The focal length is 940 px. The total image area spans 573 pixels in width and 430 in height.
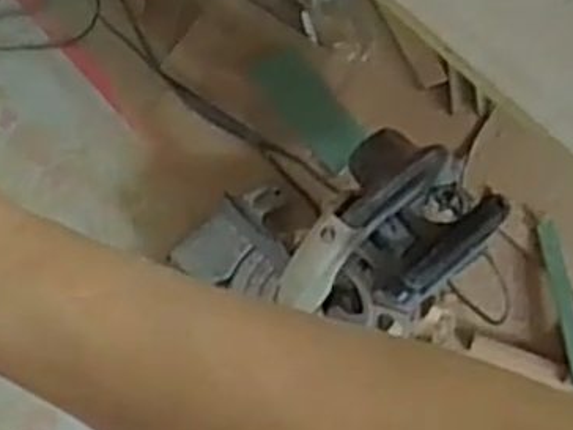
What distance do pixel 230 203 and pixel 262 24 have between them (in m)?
0.39

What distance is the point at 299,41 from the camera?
5.265 ft

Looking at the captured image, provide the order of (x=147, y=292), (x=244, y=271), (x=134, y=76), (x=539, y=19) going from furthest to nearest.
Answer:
(x=134, y=76), (x=244, y=271), (x=539, y=19), (x=147, y=292)

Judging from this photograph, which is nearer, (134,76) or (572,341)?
(572,341)

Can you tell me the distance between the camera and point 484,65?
0.92 meters

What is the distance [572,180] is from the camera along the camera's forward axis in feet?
4.75

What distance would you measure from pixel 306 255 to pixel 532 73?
0.35 meters

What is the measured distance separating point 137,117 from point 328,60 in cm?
33.0

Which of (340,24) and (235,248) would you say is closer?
(235,248)

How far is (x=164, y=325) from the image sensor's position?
0.25 m

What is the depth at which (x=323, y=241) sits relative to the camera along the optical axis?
1.08 metres

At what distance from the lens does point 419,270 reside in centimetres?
101.9

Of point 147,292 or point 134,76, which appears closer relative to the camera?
point 147,292

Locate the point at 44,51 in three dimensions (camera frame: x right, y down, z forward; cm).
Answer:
(-41.6, -28.1, 157.9)

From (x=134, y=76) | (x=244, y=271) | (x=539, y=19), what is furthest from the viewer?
(x=134, y=76)

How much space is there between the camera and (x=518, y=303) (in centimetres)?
140.5

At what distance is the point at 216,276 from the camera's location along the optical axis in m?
1.40

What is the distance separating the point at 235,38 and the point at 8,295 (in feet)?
4.74

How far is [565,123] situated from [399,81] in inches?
30.71

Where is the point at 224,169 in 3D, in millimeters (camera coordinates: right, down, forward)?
(-99, -73, 1504)

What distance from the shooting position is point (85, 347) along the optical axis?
0.808ft

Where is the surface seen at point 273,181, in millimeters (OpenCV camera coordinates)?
(-21, -52, 1488)

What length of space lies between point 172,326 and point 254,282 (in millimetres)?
1137
